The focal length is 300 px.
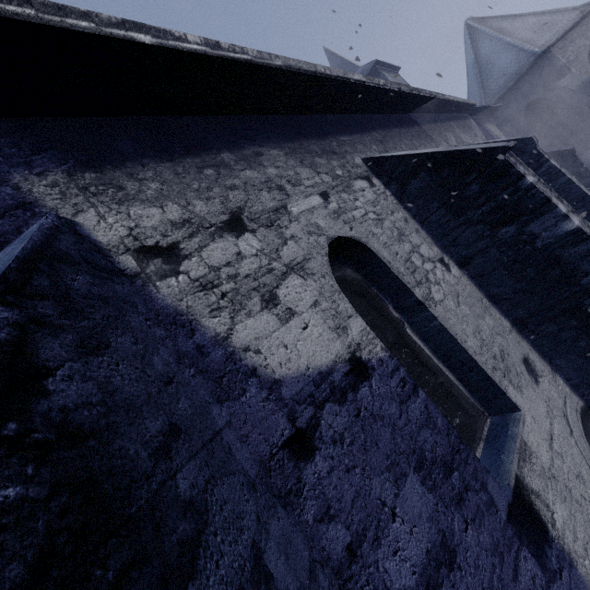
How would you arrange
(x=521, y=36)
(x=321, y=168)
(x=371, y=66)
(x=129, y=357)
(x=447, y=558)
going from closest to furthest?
(x=129, y=357) → (x=447, y=558) → (x=321, y=168) → (x=521, y=36) → (x=371, y=66)

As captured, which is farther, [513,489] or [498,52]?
[498,52]

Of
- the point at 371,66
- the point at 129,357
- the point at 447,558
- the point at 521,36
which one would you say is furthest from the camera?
the point at 371,66

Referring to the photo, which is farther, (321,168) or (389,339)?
(321,168)

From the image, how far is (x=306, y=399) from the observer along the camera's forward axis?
77.4 inches

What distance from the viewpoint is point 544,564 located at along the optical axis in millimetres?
2223

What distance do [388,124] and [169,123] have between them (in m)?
4.54

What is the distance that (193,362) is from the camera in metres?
1.74

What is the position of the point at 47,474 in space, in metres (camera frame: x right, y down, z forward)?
(-0.56, 0.41, 0.67)

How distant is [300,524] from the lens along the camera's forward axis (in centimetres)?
158

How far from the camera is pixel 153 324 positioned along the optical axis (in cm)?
165

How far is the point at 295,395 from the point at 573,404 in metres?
3.94

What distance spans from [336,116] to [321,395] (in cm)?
440

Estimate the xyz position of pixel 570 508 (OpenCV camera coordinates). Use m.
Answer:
(2.50, 1.94, 2.68)

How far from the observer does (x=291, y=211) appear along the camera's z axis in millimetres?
2898

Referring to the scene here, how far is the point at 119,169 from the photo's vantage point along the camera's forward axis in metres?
2.17

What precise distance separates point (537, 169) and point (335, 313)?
22.5 ft

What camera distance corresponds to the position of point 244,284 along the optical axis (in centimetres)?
219

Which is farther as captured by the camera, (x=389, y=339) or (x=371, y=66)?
(x=371, y=66)

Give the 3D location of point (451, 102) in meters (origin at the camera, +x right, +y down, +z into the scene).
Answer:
(4.22, -5.19, 7.97)

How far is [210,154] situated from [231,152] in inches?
9.9

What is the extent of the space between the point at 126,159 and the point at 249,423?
212 cm

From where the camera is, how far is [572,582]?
7.43 ft
